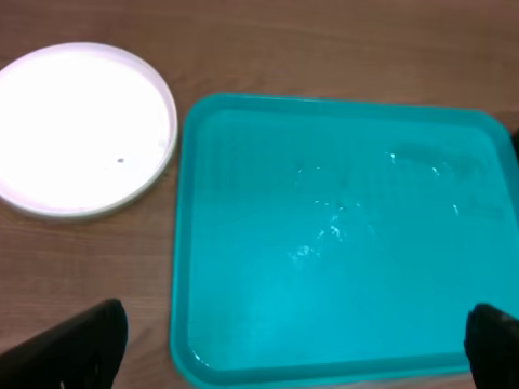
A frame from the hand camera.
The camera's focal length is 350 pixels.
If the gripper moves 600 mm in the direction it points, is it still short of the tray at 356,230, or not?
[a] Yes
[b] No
[b]
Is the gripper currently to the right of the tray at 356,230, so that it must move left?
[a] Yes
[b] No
[b]
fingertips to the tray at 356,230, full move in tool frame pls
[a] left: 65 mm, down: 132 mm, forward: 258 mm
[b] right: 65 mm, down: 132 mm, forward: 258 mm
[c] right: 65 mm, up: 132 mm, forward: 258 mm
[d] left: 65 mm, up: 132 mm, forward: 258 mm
[b]
